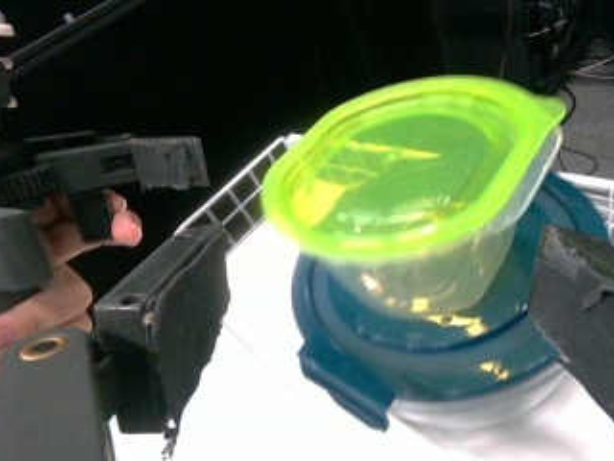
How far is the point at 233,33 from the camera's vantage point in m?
1.208

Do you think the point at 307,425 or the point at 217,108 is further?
the point at 217,108

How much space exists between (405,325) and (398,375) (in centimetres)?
2.1

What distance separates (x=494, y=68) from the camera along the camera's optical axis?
148.1 cm

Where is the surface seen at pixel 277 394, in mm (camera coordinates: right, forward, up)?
(-34, 491, -192)

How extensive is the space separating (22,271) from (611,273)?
14.6 centimetres

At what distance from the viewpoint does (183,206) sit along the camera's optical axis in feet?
3.752

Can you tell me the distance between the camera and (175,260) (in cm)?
7.0

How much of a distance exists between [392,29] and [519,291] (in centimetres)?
157.2

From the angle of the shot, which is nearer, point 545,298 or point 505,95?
point 545,298

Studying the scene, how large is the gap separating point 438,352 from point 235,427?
1.301 ft

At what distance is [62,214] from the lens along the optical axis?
0.239m

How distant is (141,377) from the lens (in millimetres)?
63

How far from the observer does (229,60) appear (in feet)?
4.010

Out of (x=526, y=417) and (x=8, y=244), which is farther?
(x=526, y=417)

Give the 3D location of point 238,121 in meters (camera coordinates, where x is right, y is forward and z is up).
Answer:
(-0.205, 1.288, 0.330)

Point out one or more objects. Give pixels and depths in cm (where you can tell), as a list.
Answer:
- neon green lid (411, 168)
- dark teal clip lid (440, 362): 15.7 cm

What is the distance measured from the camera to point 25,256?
12.5 cm
